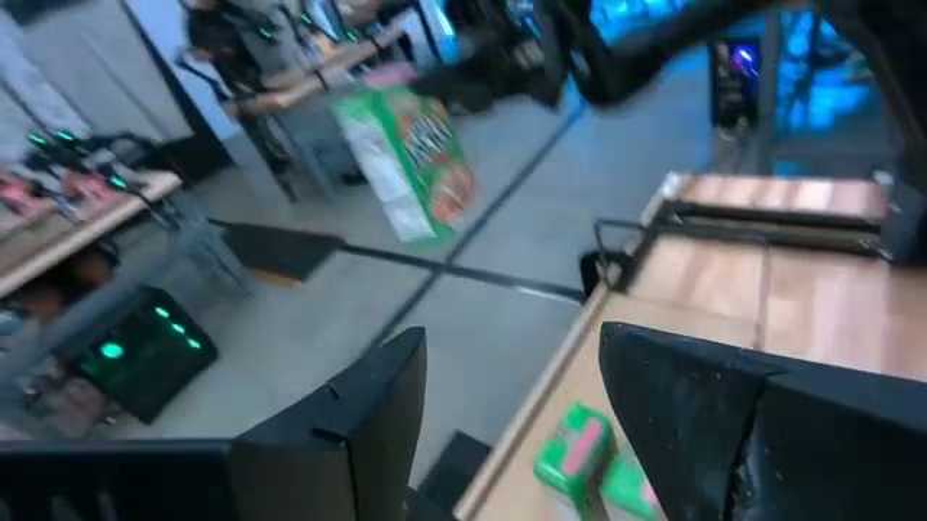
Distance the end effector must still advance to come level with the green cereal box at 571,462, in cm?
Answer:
21.9
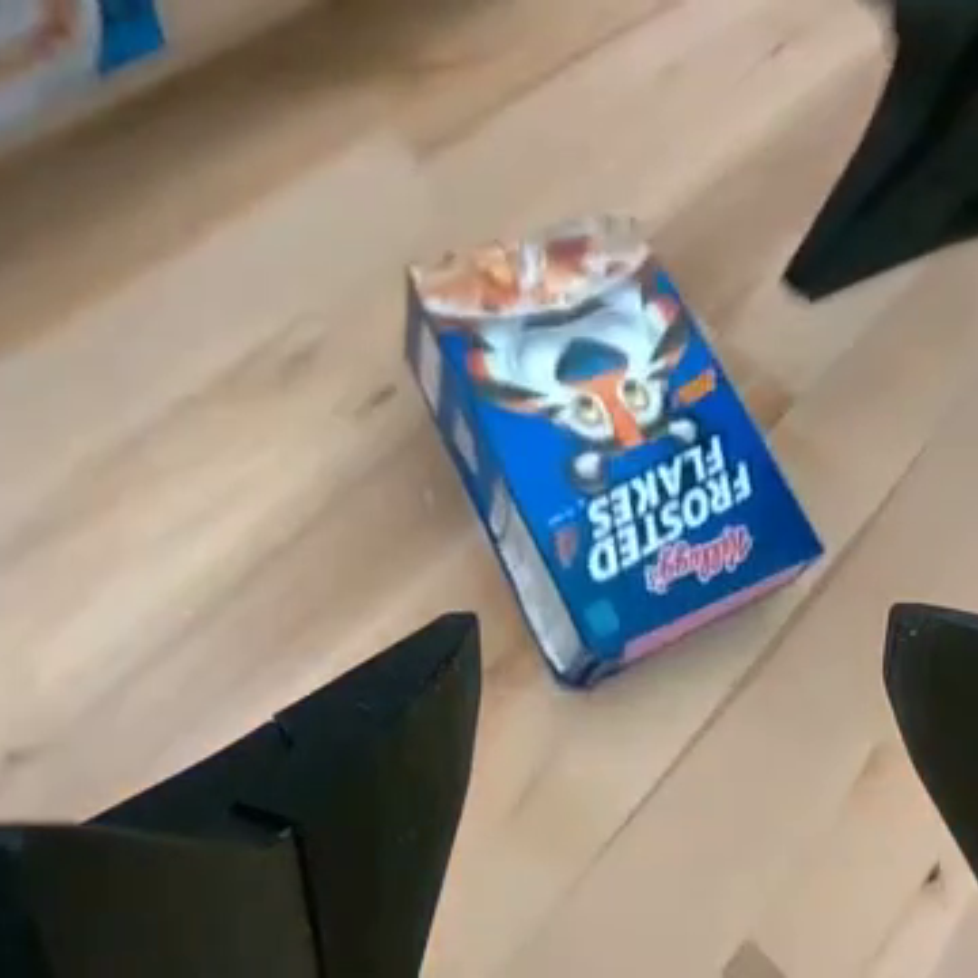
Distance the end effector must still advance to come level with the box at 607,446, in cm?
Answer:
12.8
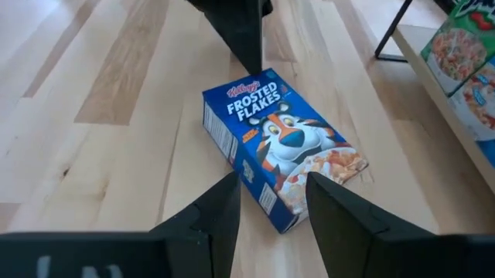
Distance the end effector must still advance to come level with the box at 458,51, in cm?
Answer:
14.4
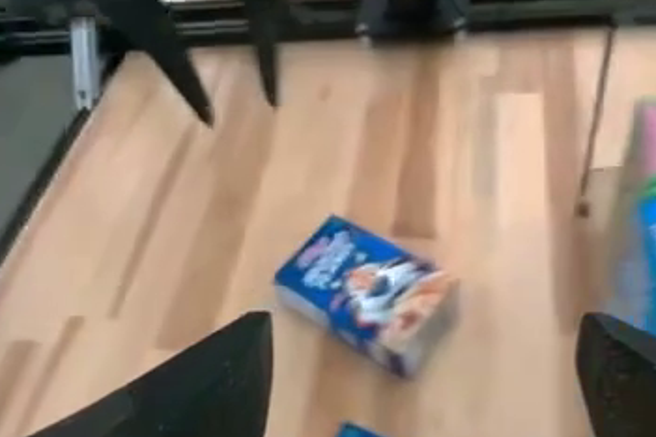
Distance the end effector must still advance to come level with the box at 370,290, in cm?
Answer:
29.6
